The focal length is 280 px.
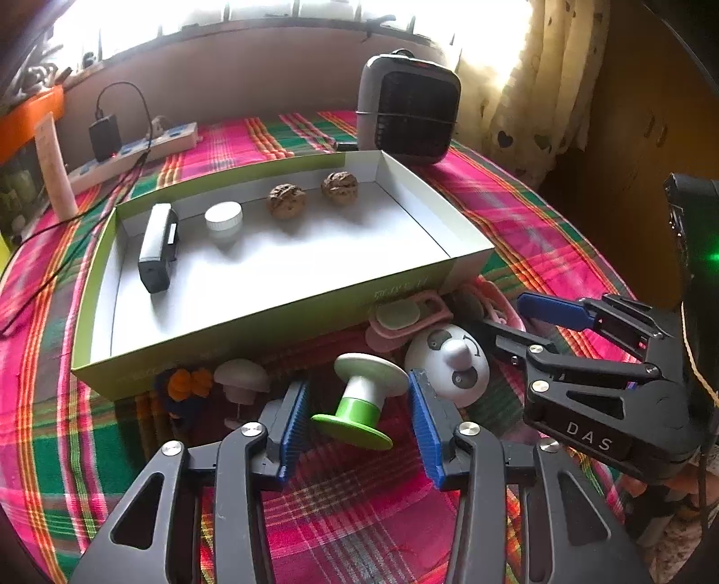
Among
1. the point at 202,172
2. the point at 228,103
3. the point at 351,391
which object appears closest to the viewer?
the point at 351,391

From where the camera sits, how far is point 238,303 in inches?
5.74

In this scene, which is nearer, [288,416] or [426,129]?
[288,416]

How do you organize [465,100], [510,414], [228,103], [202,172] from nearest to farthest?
[510,414], [202,172], [228,103], [465,100]

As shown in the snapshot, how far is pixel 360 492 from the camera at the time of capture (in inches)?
3.86

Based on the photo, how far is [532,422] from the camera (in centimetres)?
8.6

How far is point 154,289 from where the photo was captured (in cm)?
13.8

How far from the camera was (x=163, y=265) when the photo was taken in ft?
0.430

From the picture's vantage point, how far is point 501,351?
0.127 metres

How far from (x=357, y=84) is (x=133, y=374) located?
650 millimetres

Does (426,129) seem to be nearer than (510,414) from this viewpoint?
No

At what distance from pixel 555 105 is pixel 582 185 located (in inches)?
12.39

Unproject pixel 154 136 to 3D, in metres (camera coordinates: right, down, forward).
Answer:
(-0.301, -0.248, 0.265)

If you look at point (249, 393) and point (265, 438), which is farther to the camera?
point (249, 393)

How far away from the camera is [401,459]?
109 mm

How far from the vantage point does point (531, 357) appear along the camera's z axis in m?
0.106

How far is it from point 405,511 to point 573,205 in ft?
3.488

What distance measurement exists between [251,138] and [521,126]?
0.690 metres

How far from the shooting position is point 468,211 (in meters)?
0.248

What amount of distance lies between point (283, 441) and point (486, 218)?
261 millimetres

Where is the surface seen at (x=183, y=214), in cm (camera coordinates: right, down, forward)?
(-14.1, -7.3, 18.1)

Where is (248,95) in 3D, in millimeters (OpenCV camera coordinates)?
(-218, -416, 398)

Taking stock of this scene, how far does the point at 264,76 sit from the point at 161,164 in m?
0.301
